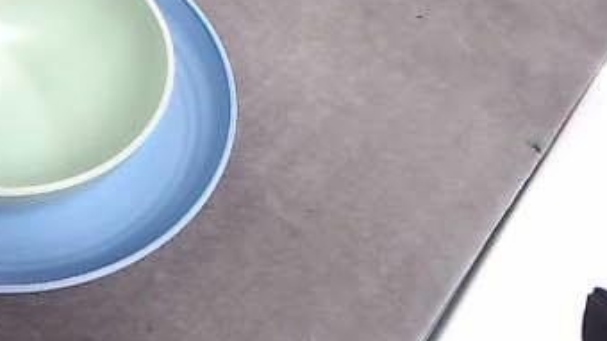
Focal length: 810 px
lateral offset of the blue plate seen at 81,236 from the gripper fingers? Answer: It's 0.094 m left.
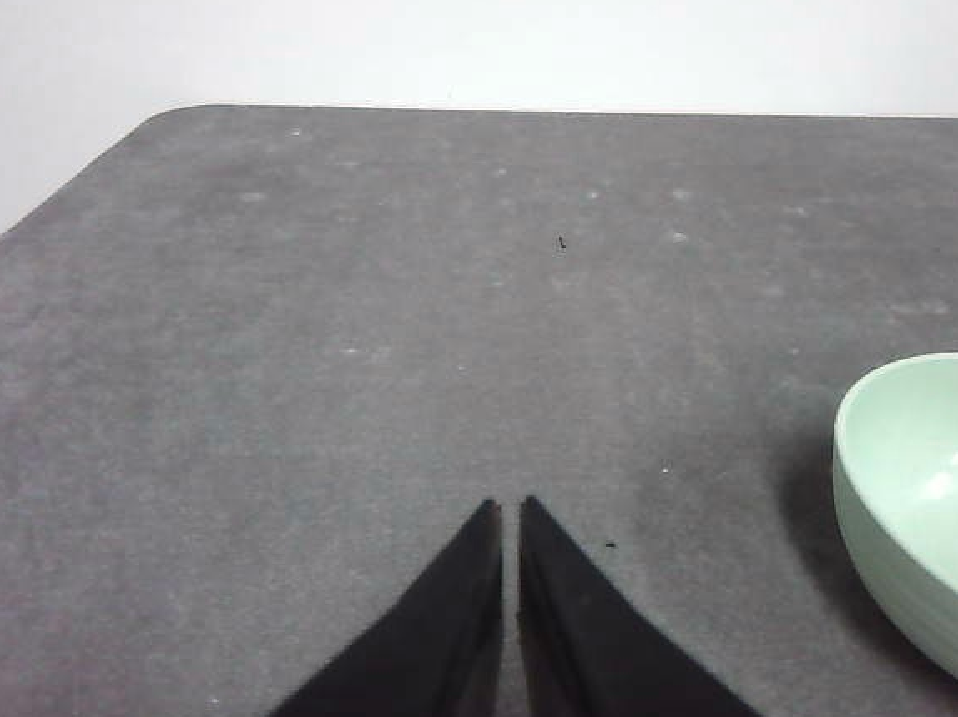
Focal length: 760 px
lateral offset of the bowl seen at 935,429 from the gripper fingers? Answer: It's 0.154 m right.
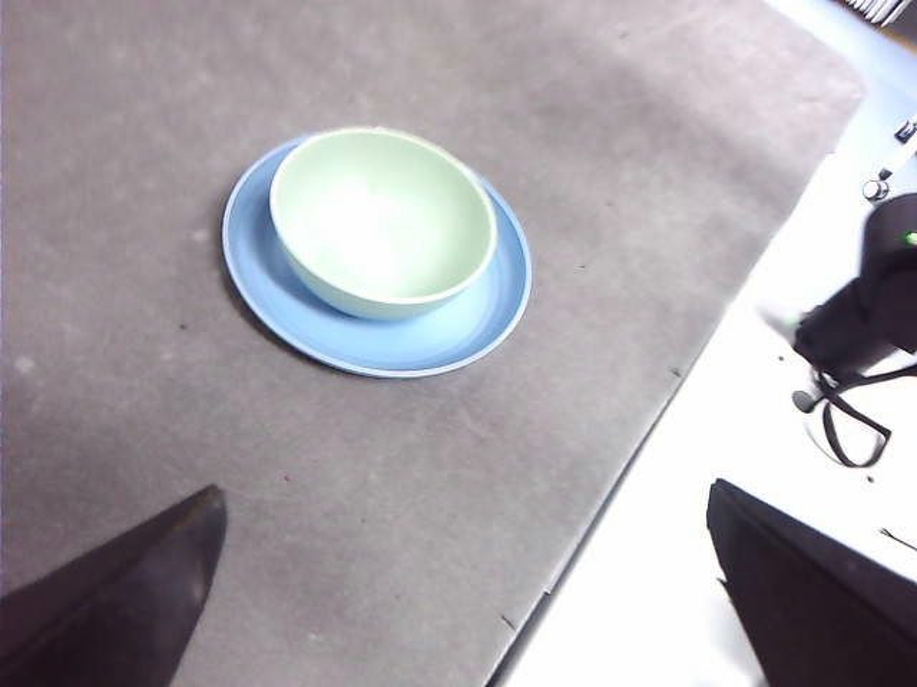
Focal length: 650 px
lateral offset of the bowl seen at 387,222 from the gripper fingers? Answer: It's 0.060 m left.
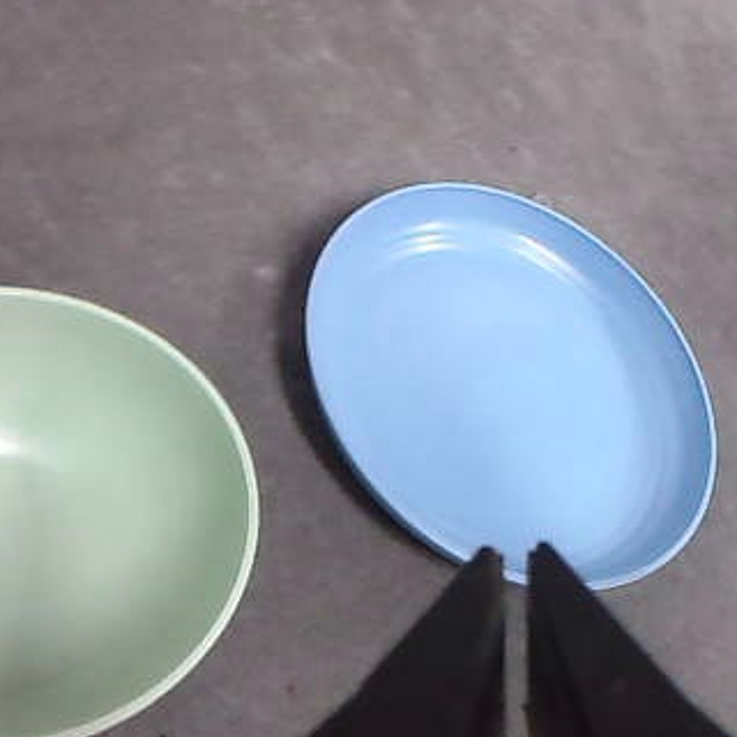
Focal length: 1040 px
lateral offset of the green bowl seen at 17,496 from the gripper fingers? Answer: It's 0.165 m left.
